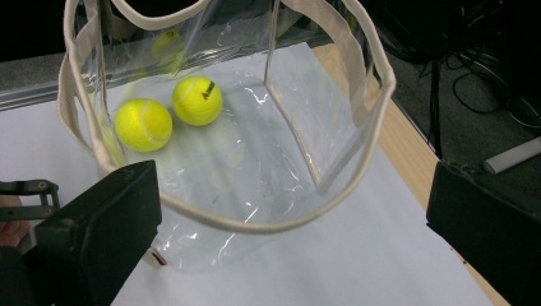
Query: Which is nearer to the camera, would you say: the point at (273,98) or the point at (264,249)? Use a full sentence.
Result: Looking at the point at (273,98) and the point at (264,249), what sits nearer the lens is the point at (264,249).
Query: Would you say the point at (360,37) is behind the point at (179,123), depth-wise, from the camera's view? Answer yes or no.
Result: no
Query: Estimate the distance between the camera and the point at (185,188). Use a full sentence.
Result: The estimated depth of the point at (185,188) from the camera is 35.2 cm.
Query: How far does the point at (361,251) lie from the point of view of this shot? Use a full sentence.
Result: The picture puts the point at (361,251) at a depth of 34.1 cm.
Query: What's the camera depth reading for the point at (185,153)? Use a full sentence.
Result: The point at (185,153) appears at a camera distance of 37.5 cm.
